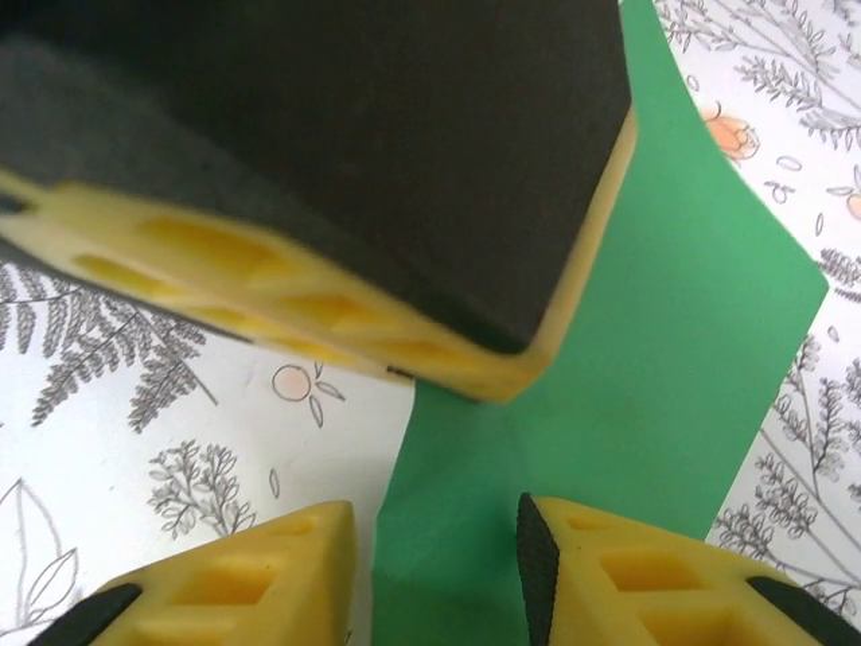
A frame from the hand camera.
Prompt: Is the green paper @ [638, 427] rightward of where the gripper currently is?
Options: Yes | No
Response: Yes

